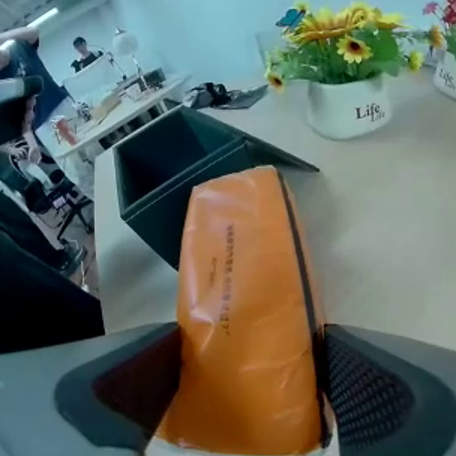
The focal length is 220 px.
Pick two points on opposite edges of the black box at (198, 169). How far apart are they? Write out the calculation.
Actual size ≈ 12.5 cm
Opposite edges: (125, 221), (248, 135)
Apparent size = √((248 − 125)² + (221 − 135)²) = 150 px
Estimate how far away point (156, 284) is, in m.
0.233
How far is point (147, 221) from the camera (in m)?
0.179
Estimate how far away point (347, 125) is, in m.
0.278
